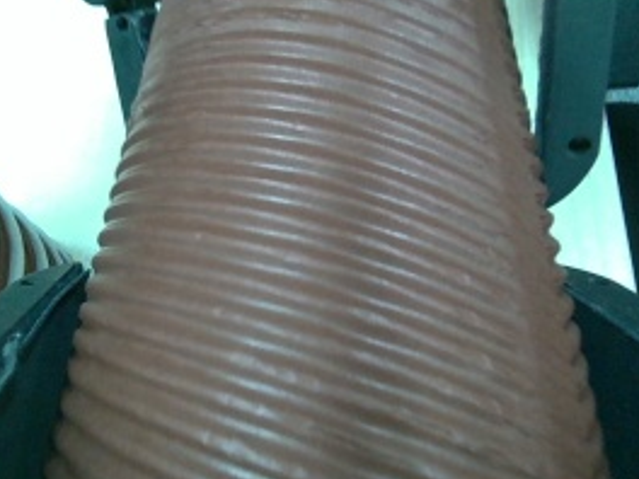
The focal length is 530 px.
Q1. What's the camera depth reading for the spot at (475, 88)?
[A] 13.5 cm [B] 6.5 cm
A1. B

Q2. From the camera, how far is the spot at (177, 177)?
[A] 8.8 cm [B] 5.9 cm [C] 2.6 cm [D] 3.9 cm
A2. B

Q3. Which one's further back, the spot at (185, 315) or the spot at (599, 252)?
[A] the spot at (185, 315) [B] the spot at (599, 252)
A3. B

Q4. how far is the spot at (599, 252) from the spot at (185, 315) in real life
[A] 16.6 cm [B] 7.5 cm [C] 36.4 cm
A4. A

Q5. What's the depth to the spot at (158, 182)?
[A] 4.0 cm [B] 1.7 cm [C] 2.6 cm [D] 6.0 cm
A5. D

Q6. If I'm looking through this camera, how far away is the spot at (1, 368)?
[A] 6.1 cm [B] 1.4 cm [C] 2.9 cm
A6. A

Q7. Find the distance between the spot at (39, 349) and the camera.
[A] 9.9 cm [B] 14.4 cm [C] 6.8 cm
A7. C

